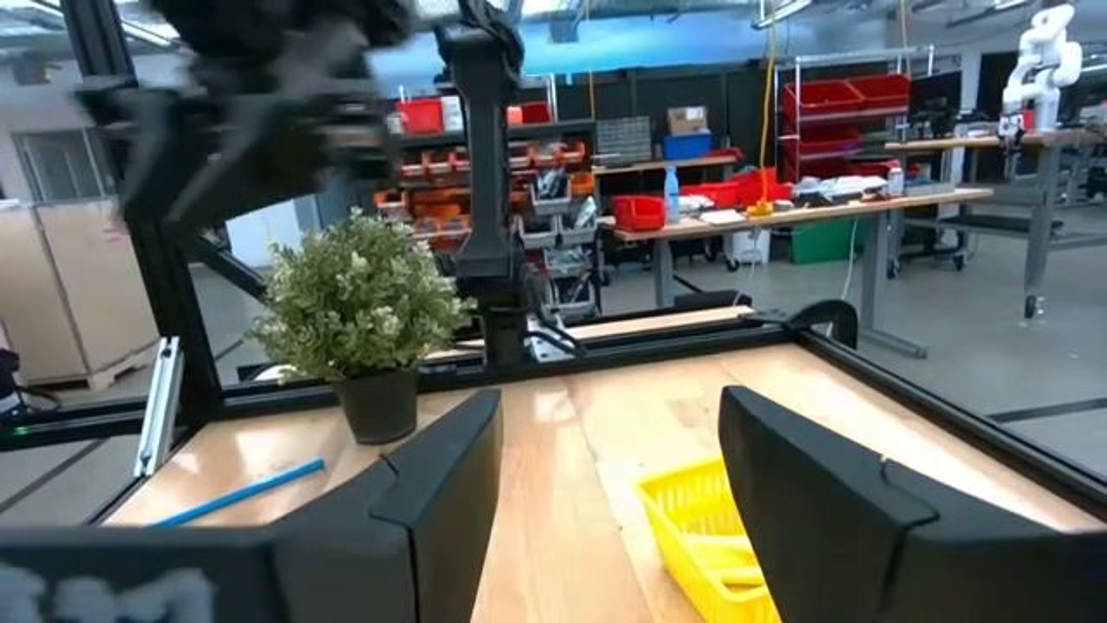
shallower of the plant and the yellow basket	the yellow basket
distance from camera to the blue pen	516 mm
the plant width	171 mm
